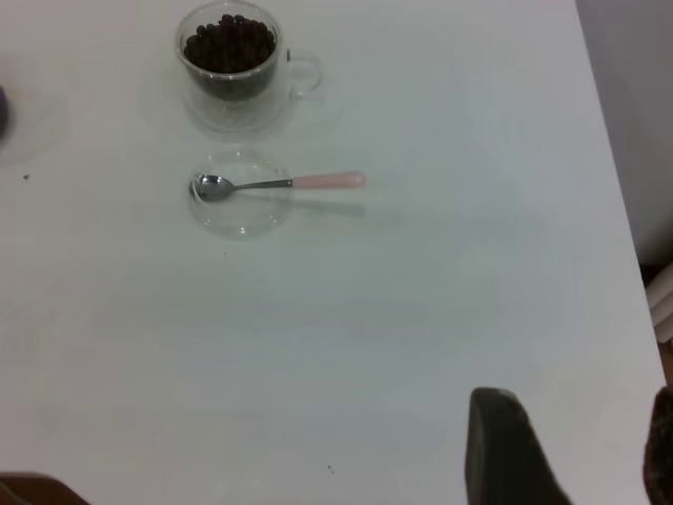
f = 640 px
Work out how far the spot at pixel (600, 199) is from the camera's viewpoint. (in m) It's about 0.55 metres away.
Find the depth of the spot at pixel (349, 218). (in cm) 53 centimetres, roughly.
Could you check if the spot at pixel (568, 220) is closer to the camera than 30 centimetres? no
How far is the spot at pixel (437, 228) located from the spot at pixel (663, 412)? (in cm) They're about 41 centimetres apart.
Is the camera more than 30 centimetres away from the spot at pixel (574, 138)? yes
